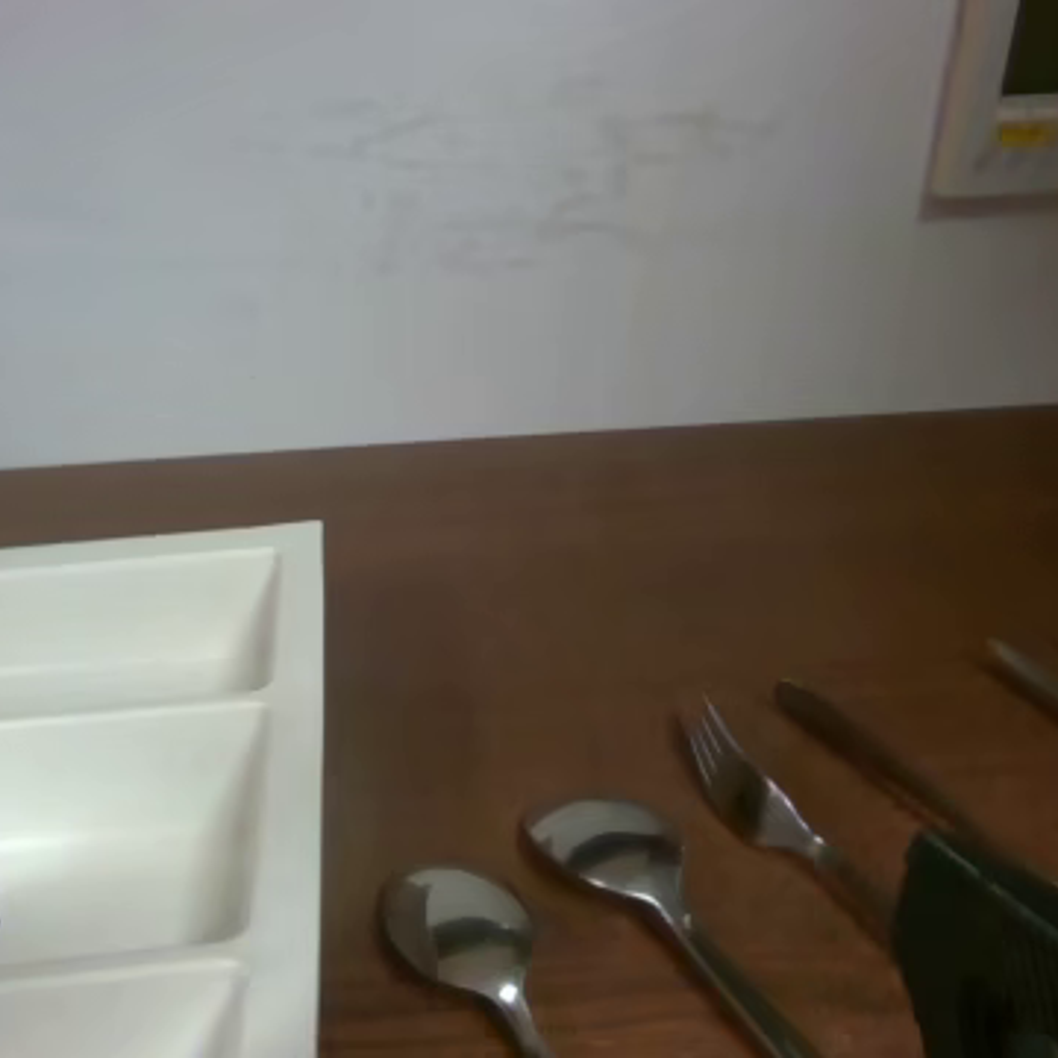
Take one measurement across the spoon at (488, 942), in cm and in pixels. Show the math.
True size ~ 3.4 cm
Opposite edges: (454, 987), (520, 903)
Size in pixels = sqrt((520 - 454)**2 + (987 - 903)**2) = 107 px
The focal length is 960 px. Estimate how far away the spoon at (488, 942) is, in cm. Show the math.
Depth = focal length * true size / size in pixels = 960 * 3.4 / 107 = 30.5 cm
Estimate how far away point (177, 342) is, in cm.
58.5
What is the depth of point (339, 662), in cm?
41.8
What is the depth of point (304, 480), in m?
0.585
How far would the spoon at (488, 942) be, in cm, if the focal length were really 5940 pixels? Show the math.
Depth = focal length * true size / size in pixels = 5940 * 3.4 / 107 = 188.7 cm
